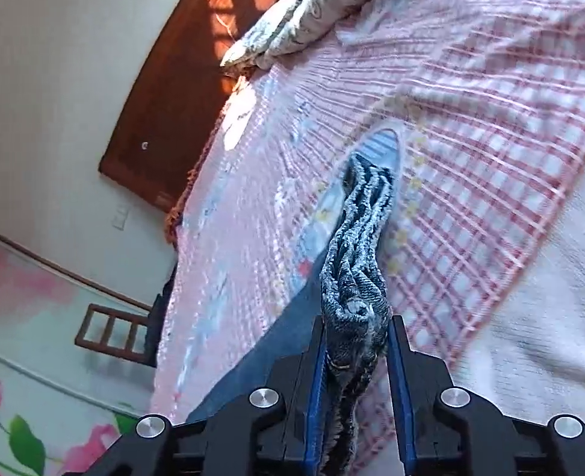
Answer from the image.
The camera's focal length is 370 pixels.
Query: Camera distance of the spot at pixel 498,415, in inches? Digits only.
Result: 2.5
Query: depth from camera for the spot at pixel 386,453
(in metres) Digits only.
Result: 0.149
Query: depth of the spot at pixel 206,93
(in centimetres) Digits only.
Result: 185.6
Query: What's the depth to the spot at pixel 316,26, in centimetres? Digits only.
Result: 69.4
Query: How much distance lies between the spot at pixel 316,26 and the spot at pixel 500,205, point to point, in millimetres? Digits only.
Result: 704
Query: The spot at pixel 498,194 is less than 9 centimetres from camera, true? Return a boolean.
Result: false
